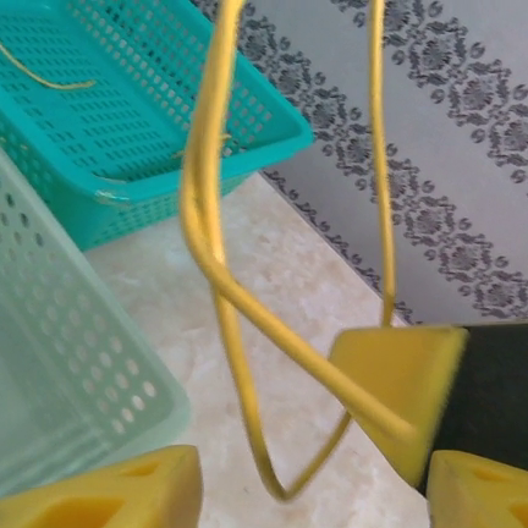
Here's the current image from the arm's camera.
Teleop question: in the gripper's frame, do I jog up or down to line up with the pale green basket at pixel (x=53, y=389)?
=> down
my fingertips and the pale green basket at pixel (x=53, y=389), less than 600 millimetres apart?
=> yes
